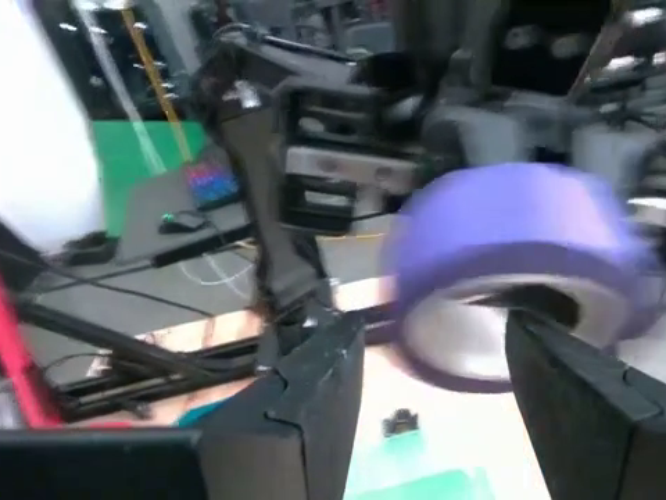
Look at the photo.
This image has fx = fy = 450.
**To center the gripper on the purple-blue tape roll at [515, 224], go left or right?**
right

